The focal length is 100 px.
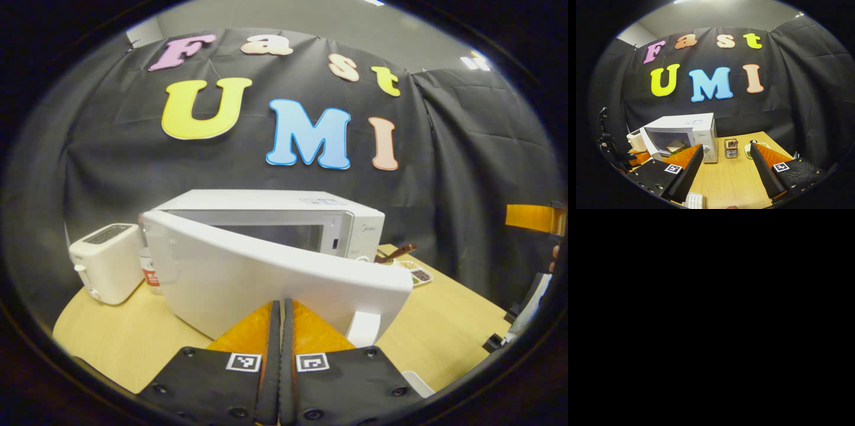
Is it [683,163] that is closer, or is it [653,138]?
[683,163]

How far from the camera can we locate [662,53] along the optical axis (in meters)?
0.729

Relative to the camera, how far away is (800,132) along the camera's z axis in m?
0.521

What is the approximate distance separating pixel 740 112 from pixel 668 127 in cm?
55.6

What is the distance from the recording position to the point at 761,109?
2.392 feet

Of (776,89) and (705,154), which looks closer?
(705,154)

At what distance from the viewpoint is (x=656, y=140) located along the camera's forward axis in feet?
1.511

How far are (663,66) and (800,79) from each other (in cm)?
125.5

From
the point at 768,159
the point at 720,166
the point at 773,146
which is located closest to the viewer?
the point at 768,159

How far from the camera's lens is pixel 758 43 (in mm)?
720

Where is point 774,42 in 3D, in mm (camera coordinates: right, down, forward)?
(635, -817, 674)

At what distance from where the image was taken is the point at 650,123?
0.485 m

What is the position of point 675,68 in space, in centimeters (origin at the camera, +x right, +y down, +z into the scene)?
(-37.1, -37.5, 74.1)

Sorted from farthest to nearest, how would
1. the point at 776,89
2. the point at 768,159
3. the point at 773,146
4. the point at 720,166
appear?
the point at 776,89 → the point at 773,146 → the point at 720,166 → the point at 768,159

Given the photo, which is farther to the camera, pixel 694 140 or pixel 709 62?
pixel 709 62

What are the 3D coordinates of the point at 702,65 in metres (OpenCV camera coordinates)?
(-0.120, -0.381, 0.744)

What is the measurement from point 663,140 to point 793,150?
3.776 ft

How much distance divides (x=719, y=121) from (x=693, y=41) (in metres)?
0.932

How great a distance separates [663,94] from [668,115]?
0.718ft

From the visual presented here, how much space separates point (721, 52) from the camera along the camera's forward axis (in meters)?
0.739

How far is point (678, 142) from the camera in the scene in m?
0.528

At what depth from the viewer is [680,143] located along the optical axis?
50.8cm

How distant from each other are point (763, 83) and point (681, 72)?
0.732 metres
